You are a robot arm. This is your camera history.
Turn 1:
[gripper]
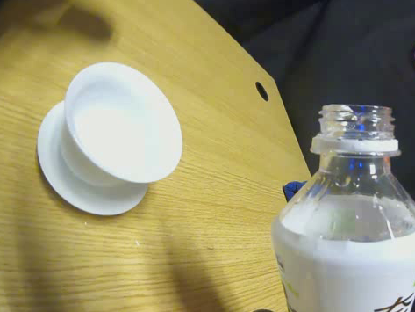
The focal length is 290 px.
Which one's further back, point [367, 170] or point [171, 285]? point [171, 285]
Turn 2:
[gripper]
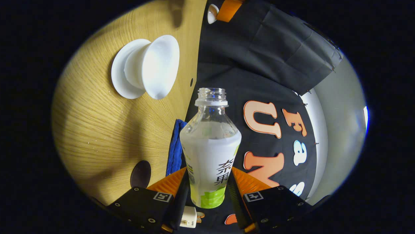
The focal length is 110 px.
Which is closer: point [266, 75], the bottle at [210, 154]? the bottle at [210, 154]
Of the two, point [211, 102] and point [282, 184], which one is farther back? point [282, 184]
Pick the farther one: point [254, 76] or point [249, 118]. point [254, 76]
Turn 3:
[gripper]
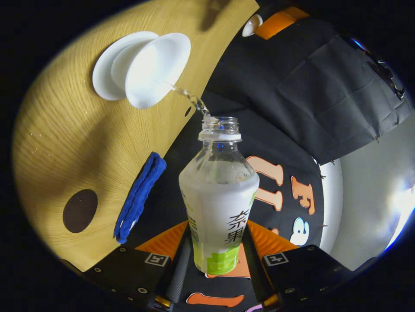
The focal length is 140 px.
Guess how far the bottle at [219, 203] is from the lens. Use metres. 0.072 meters
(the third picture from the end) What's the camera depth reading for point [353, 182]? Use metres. 0.078 meters
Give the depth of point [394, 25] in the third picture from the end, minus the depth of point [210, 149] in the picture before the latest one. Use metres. 0.439 meters
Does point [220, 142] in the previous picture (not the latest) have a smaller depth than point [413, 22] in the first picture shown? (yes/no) yes
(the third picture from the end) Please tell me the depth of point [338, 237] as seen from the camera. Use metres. 0.068 meters
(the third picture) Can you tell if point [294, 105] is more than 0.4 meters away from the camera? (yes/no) yes
